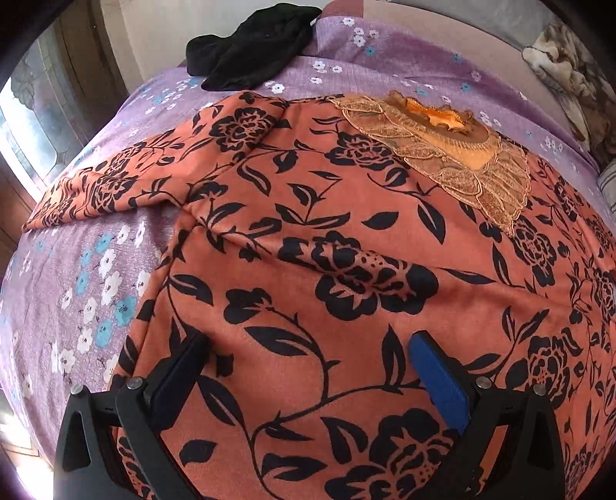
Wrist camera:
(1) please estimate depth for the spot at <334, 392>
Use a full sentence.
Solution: The estimated depth of the spot at <334, 392> from the camera is 0.099 metres.
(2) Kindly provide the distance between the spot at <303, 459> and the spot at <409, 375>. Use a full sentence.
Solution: Measured in 3D, the distance from the spot at <303, 459> to the spot at <409, 375> is 0.067 metres.
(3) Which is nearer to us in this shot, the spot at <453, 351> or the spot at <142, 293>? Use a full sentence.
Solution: When the spot at <453, 351> and the spot at <142, 293> are compared by distance to the camera, the closer is the spot at <453, 351>.
